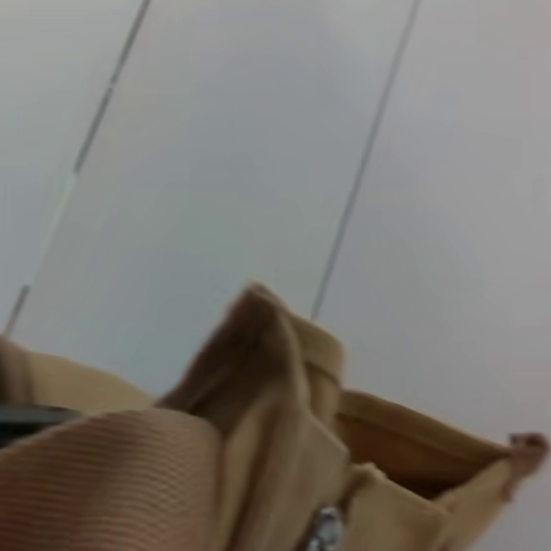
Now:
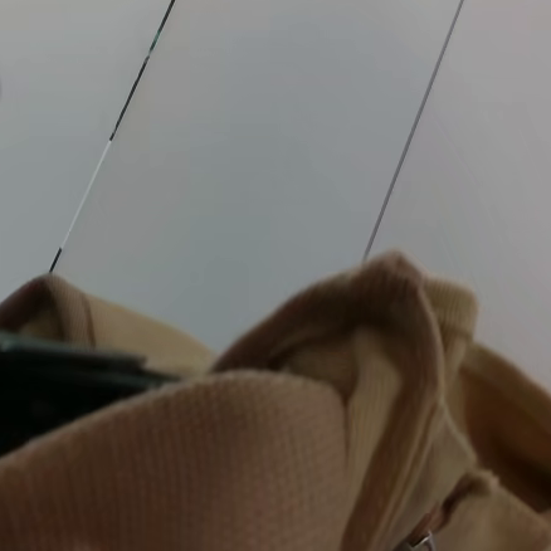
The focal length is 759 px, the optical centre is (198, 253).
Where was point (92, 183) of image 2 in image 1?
[55, 227]
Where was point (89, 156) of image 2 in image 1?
[52, 201]
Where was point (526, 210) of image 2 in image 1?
[472, 246]
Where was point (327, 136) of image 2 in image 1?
[283, 177]
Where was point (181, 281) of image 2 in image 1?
[145, 322]
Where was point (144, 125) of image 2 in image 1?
[105, 169]
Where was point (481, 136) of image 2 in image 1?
[427, 175]
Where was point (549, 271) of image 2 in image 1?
[496, 303]
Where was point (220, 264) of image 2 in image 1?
[183, 305]
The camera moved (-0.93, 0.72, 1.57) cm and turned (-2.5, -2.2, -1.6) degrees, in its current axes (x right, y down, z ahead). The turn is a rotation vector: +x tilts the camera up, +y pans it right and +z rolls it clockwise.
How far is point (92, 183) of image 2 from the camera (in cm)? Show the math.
Match in image 1: (55, 227)
Lens distortion: small
With the camera's turn undone = (55, 227) rotated by (2.5, 2.2, 1.6) degrees = (86, 190)
Parallax in y = 190 - 183 = 7 px, too small to triangulate
Estimated depth ≈ 91.8 cm
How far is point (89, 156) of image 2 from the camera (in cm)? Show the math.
Match in image 1: (52, 201)
Lens distortion: small
With the camera's turn undone = (52, 201) rotated by (2.5, 2.2, 1.6) degrees = (83, 164)
Parallax in y = 164 - 156 = 8 px, too small to triangulate
Estimated depth ≈ 91.8 cm
